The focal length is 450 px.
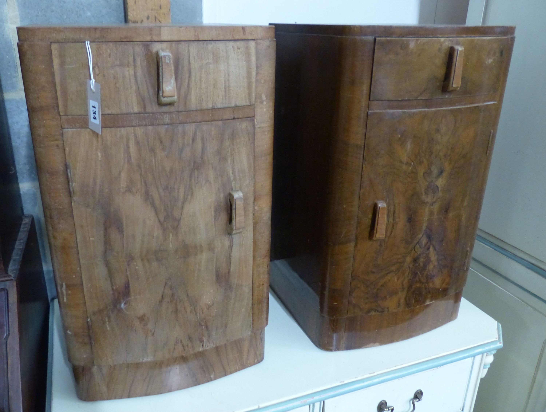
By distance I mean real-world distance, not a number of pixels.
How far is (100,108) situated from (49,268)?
60cm

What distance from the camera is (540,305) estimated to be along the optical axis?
1104 millimetres

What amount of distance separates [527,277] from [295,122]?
72 centimetres

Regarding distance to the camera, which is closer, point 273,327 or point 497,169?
point 273,327

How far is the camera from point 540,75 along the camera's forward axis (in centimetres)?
104

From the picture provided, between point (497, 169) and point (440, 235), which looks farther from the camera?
point (497, 169)

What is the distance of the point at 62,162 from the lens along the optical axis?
609 mm

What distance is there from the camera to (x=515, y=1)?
1.09 meters

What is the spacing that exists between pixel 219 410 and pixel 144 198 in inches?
14.8

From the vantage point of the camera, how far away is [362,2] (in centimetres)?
119

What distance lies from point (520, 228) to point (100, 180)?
39.1 inches

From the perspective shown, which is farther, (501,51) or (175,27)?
(501,51)

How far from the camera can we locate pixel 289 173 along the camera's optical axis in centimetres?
92

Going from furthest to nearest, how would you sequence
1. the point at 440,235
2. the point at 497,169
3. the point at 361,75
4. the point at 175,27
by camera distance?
the point at 497,169 > the point at 440,235 > the point at 361,75 > the point at 175,27

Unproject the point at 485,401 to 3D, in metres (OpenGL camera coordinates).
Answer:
(0.61, -0.56, -1.30)

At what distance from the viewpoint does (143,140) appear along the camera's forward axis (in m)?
0.62

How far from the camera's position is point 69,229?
645 millimetres

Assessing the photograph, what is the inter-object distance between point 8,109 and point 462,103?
0.87m

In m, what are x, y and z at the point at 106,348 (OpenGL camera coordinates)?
(-0.26, -0.22, -0.71)

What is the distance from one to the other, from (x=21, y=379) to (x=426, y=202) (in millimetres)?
720

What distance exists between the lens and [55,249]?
0.65 metres

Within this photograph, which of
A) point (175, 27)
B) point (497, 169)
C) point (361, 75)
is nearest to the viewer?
point (175, 27)

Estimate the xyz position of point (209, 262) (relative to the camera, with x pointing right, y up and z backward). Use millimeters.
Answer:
(-101, -90, -725)
